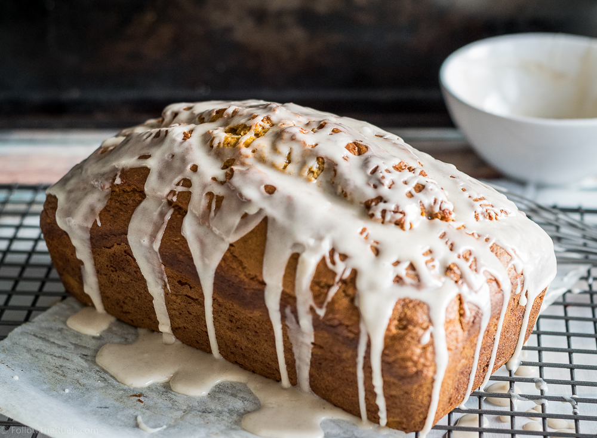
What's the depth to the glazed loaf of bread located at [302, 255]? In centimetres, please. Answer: around 39.5 centimeters
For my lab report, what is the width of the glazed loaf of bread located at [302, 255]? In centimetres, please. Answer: around 11.7 centimeters
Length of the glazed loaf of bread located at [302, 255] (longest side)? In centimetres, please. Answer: around 22.0 centimeters
